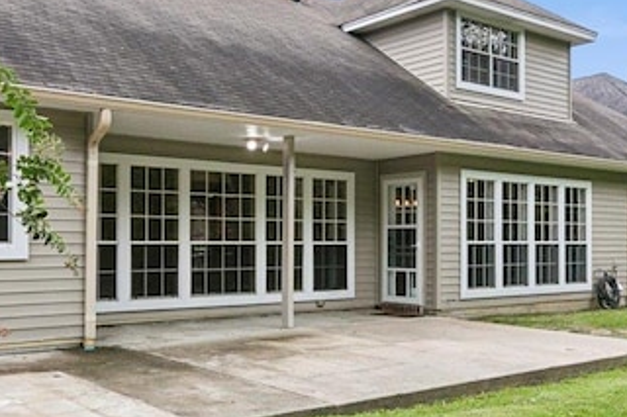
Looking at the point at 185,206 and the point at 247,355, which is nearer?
the point at 247,355

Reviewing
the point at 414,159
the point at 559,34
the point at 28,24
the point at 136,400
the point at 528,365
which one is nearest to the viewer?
the point at 136,400

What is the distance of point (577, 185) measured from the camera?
494 inches

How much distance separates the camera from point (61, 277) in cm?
698

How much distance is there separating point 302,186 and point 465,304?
2957 mm

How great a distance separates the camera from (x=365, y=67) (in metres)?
11.9

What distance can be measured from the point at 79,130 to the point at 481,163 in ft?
20.4

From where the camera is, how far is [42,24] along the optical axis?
321 inches

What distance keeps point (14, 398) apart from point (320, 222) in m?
6.38

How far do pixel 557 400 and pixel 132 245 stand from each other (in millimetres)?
5429

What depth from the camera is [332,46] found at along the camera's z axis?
40.4 feet

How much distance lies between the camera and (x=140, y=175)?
8.98m

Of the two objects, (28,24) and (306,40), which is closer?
(28,24)

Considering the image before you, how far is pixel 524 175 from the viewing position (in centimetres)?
1162

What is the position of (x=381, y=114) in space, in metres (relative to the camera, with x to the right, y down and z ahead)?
(0.89, -1.26, 9.92)

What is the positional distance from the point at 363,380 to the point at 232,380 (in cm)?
104

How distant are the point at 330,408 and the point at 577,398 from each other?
1.97m

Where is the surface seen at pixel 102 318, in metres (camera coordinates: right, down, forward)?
(-2.59, 1.35, 8.55)

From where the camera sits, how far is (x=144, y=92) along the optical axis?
743 centimetres

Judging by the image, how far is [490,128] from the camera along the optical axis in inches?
453

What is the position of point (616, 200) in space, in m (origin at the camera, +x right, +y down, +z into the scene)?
(5.35, -0.12, 13.36)

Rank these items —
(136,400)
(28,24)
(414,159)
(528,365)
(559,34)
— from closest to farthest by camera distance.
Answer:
(136,400) → (528,365) → (28,24) → (414,159) → (559,34)
